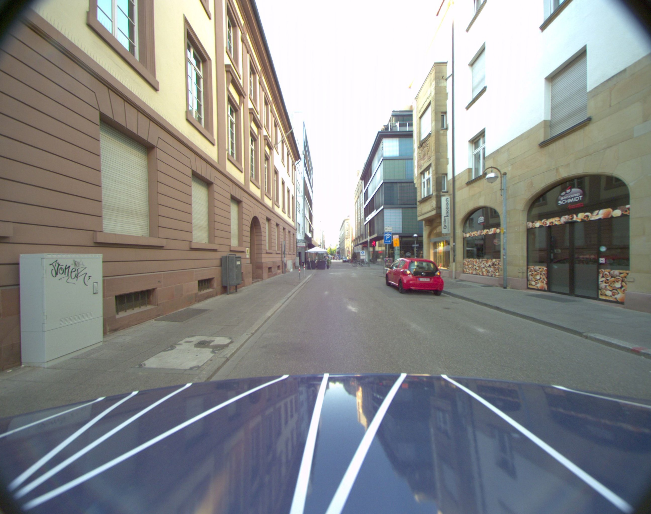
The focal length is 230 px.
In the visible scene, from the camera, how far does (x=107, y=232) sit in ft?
14.7

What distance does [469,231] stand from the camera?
41.4ft

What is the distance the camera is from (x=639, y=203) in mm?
5285

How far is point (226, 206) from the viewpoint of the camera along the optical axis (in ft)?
30.1

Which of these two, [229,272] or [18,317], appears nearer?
[18,317]

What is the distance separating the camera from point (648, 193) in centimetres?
512

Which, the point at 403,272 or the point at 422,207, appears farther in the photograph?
the point at 422,207

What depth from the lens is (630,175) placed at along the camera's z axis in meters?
5.40

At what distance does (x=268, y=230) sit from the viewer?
16.1 meters

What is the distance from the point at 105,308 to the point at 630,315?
1132 centimetres

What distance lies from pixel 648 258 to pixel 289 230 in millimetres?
21229

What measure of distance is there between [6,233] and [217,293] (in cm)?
554

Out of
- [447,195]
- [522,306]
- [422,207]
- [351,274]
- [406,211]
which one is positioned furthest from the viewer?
[406,211]

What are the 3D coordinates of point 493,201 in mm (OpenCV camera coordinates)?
(7281, -2509, 9977)

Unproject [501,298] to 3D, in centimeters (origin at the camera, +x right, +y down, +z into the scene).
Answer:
(623, 137, 814)

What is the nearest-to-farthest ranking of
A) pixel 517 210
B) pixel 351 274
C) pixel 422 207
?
pixel 517 210 → pixel 422 207 → pixel 351 274

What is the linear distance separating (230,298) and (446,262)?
13.4m

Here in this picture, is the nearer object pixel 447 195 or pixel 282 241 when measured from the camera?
pixel 447 195

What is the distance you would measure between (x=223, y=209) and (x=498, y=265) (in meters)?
11.8

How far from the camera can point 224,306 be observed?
7.36 metres

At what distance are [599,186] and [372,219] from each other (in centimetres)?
3008

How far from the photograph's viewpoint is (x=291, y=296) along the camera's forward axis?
374 inches

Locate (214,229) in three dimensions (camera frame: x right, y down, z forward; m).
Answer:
(-3.98, -1.06, 8.13)
